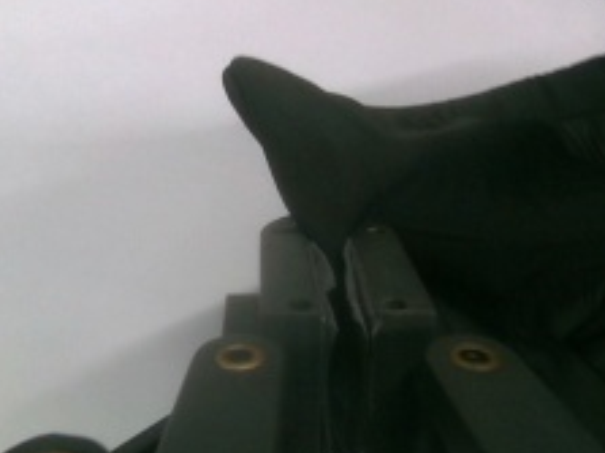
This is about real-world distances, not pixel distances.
1. How far off is the point at column 69, row 210 from the point at column 557, row 39?
40.4 centimetres
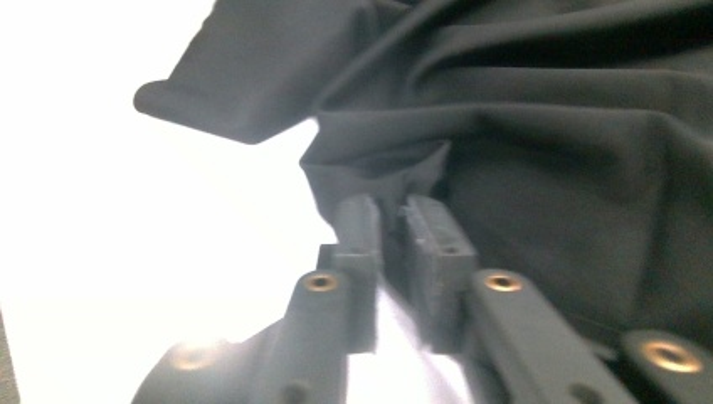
2. How far off is the point at column 582, row 371 from the point at column 683, row 194?
8.9 centimetres
